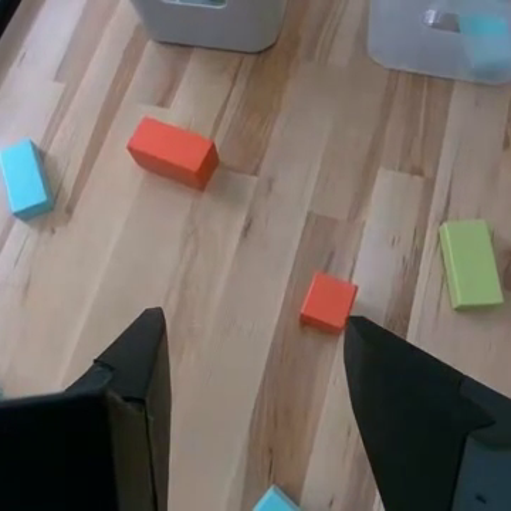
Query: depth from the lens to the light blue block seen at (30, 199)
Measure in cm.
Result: Estimated at 35.4 cm.
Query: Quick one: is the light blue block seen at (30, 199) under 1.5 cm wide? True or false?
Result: false
